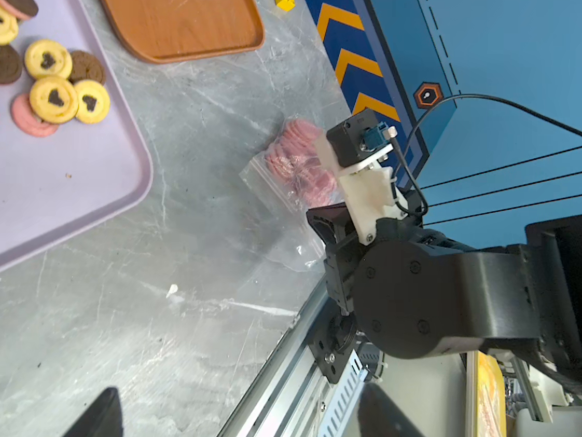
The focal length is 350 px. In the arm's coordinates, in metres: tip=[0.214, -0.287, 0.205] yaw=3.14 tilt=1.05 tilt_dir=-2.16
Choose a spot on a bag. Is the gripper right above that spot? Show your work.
Bag: pixel (287, 171)
Where the gripper would land: (42, 367)
Error right in the picture ≈ 0.208 m
Error up in the picture ≈ 0.179 m
Picture right, in the arm's axes = (cos(yaw), sin(yaw)) = (cos(3.14), sin(3.14)) = (-1.000, 0.002)
Picture up, in the arm's axes = (-sin(yaw), cos(yaw)) = (-0.002, -1.000)
Move = error right × picture right + error up × picture up = 0.208 × (-1.000, 0.002) + 0.179 × (-0.002, -1.000) = (-0.208, -0.179) m
Target = tip + move = (0.214, -0.287) + (-0.208, -0.179) = (0.006, -0.466) m
Distance to move = √((-0.208)² + (-0.179)²) = 0.274 m
Lined up (within 0.02 m)? 0.274 ≥ 0.02, so no
